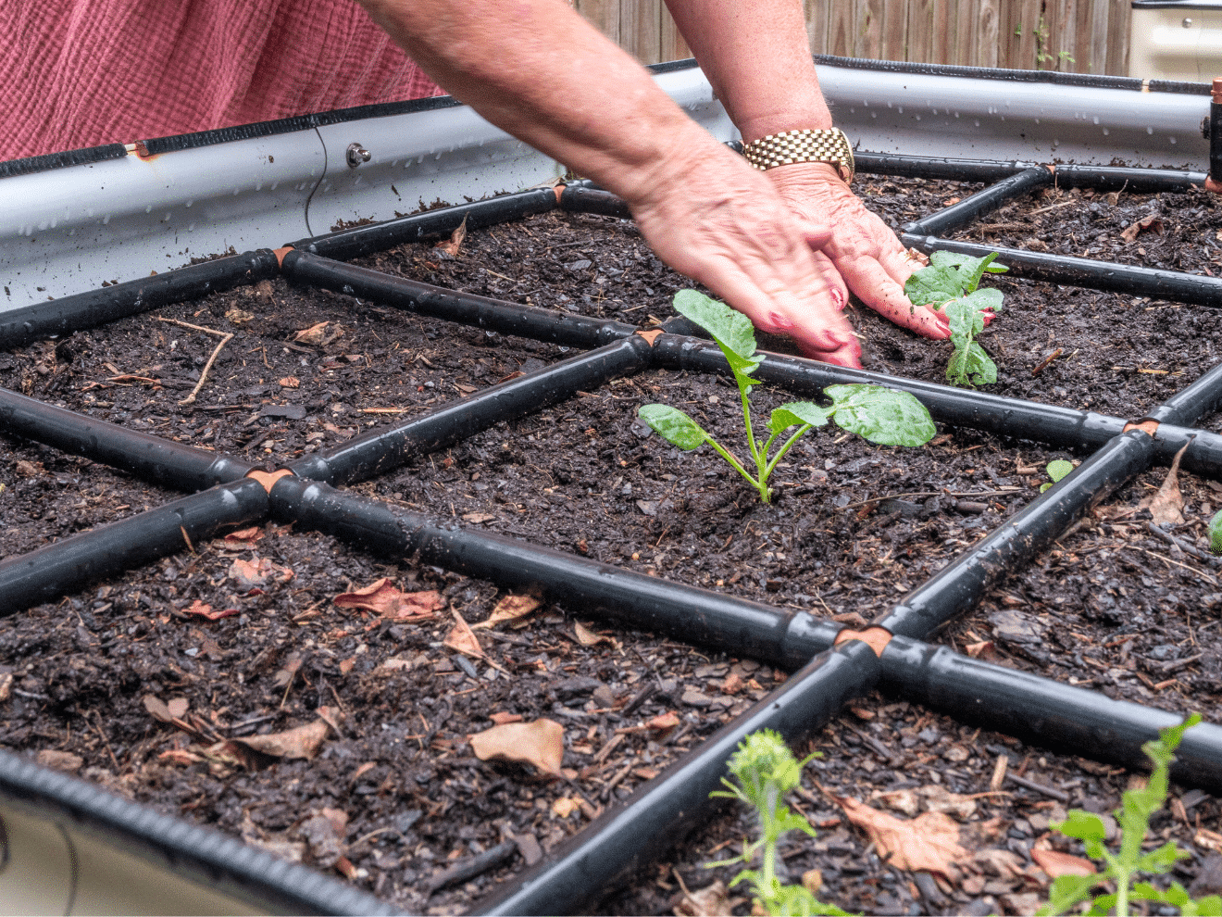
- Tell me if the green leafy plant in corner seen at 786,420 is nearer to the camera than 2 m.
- yep
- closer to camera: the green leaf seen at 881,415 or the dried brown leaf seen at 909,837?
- the dried brown leaf
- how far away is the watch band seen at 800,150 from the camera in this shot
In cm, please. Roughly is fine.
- about 142 cm
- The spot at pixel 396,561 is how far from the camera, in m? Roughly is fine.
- about 1.01 m
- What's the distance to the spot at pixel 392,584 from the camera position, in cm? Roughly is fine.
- about 99 cm
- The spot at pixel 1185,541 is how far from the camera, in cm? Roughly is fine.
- about 101 cm
